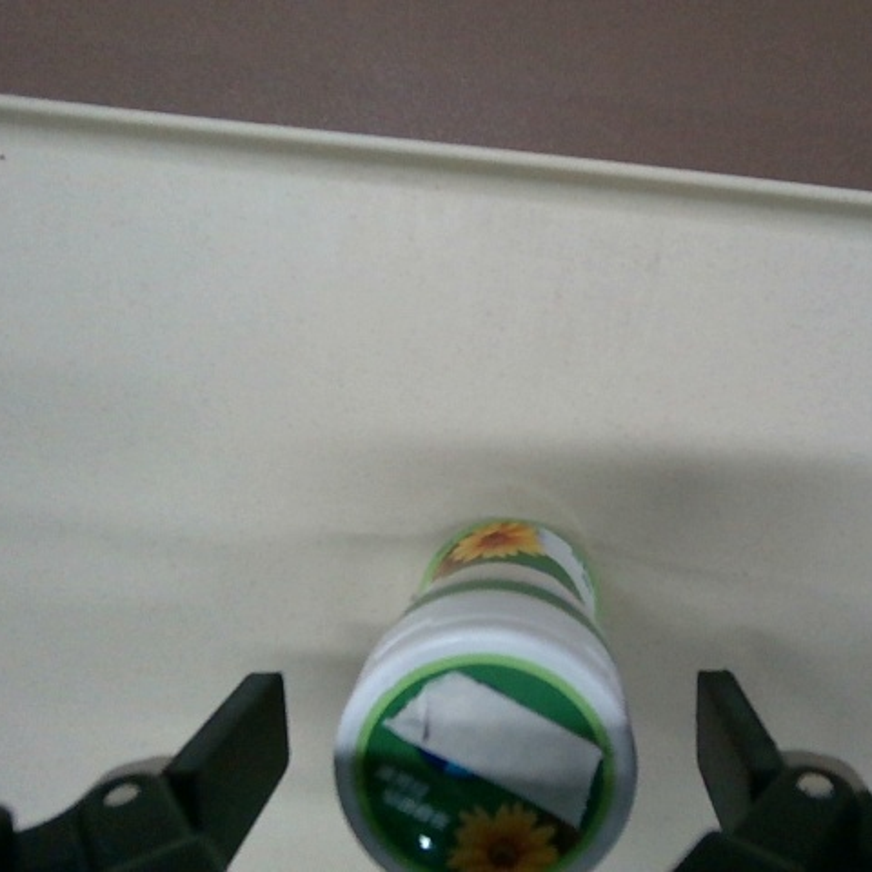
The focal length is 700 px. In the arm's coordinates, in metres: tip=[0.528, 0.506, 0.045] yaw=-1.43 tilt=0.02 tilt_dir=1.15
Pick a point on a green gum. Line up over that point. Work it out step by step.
Green gum: pixel (489, 738)
Where the gripper would land: (495, 677)
Error right in the image ≈ 0.002 m
Error up in the image ≈ 0.006 m, ignoring height (the point only appears below the landing spot because of the viewpoint)
Image right, in the arm's axes = (cos(yaw), sin(yaw)) = (cos(-1.43), sin(-1.43)) = (0.140, -0.990)
Image up, in the arm's axes = (-sin(yaw), cos(yaw)) = (0.990, 0.140)
Move = error right · image right + error up · image up = 0.002 · (0.140, -0.990) + 0.006 · (0.990, 0.140) = (0.006, -0.001) m
Target = tip + move = (0.528, 0.506) + (0.006, -0.001) = (0.534, 0.505) m
Distance to move = √(0.006² + (-0.001)²) = 0.006 m
Lined up before the move (within 0.02 m)? 0.006 < 0.02, so yes
